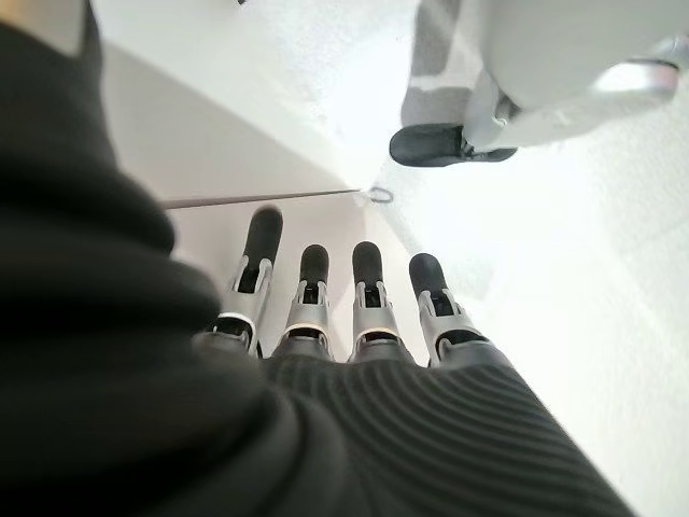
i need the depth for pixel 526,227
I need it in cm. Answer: Looks like 47.7 cm.
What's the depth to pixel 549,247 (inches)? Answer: I'd estimate 18.6 in.
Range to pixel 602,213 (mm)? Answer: Roughly 448 mm.
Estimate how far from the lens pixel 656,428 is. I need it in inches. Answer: 18.1 in, roughly.
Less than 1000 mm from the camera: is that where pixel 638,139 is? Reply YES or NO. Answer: YES
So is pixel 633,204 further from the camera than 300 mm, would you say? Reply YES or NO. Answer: YES
